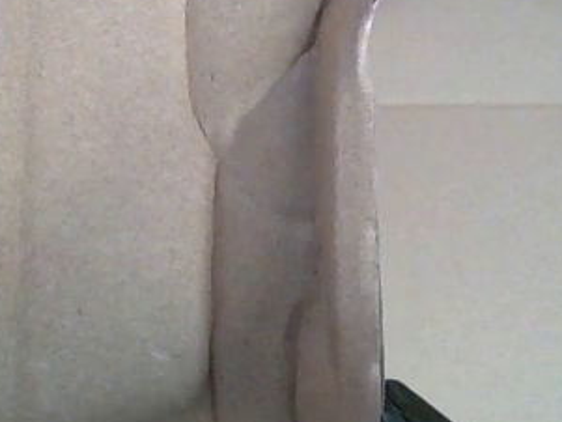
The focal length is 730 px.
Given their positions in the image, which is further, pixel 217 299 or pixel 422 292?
pixel 422 292

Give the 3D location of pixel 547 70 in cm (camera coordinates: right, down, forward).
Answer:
(11.7, -6.3, 33.8)

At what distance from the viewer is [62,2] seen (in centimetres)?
8.7

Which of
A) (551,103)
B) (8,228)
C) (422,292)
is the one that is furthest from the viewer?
(551,103)

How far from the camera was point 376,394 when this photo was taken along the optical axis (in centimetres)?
8.8

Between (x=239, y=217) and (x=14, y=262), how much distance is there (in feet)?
0.09

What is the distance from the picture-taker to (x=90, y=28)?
0.09 m

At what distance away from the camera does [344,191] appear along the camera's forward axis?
0.09m

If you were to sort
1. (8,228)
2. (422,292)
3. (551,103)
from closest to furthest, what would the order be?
(8,228), (422,292), (551,103)

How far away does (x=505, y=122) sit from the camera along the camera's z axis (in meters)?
0.33

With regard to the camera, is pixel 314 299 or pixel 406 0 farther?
pixel 406 0

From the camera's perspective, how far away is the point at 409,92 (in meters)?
0.32

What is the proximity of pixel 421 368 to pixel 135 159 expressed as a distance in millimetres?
234

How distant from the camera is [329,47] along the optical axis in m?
0.09

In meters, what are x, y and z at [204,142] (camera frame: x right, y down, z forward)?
(-0.010, -0.009, 0.094)

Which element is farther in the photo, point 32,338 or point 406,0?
point 406,0

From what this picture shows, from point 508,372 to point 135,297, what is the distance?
0.837ft

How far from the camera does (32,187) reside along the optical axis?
0.275 ft

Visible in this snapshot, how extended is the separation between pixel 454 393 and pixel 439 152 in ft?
0.32

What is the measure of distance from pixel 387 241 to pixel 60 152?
230 mm

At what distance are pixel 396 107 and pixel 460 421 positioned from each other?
127 millimetres

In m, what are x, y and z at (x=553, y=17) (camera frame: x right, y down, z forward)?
(0.122, -0.088, 0.344)

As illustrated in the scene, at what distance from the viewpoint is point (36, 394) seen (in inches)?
3.27
